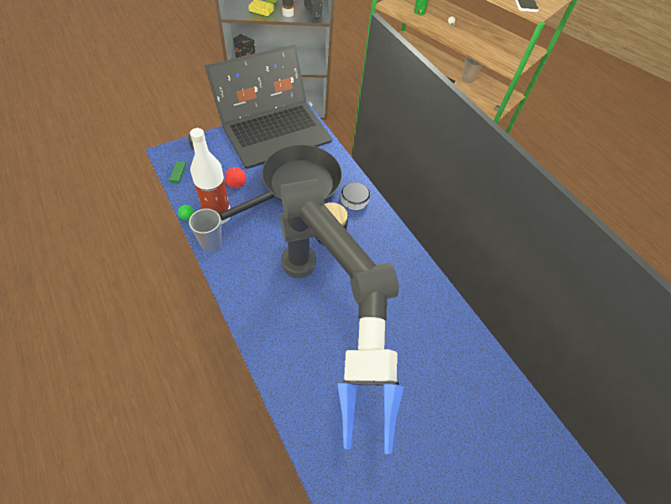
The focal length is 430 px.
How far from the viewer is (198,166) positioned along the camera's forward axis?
1055 millimetres

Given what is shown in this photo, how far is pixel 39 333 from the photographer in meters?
1.925

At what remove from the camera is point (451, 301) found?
1144 millimetres

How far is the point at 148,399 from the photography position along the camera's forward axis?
180.3 centimetres

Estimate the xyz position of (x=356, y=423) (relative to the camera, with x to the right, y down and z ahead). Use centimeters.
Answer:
(4.7, 37.8, 95.9)

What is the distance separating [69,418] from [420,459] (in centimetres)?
150.8

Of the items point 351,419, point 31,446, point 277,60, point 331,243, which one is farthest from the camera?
point 31,446

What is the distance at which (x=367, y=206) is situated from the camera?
130.2cm

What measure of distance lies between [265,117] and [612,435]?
4.659 feet

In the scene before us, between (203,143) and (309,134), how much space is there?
498 millimetres

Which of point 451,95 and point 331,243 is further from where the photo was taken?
point 451,95

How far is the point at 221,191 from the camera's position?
1135mm

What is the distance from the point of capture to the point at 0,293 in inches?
79.33

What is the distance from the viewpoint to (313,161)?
1381 mm

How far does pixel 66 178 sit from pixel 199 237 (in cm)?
178.0

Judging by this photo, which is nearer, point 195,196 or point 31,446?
point 195,196

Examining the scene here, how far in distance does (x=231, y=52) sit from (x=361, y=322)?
2334mm

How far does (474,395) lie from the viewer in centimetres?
101.2

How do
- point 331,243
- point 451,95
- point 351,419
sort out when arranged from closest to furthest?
point 351,419
point 331,243
point 451,95

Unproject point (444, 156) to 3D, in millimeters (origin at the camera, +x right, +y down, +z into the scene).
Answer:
(348, -303, 1383)

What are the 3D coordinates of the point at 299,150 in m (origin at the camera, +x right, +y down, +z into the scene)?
(-0.112, -0.318, 1.368)

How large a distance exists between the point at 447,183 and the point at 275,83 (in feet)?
2.167

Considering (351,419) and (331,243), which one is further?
(331,243)
